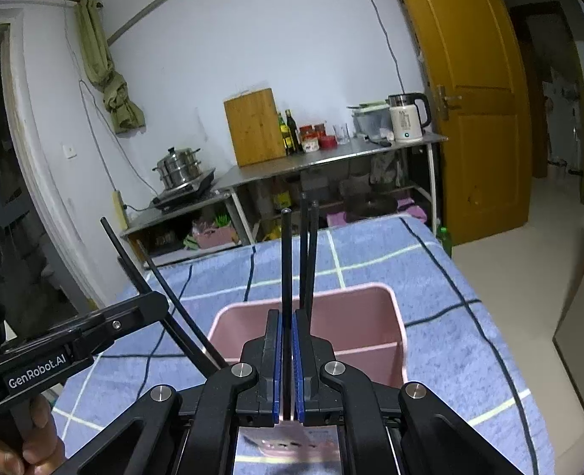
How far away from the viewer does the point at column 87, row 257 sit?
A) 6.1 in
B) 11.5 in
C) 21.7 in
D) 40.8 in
D

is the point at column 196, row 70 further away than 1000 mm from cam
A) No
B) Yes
B

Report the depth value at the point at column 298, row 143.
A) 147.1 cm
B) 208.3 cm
A

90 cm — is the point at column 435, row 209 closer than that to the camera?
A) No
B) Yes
A

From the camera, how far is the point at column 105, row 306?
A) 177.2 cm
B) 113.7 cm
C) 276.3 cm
B

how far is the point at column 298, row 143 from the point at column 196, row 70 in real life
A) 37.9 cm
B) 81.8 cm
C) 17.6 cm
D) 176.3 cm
B

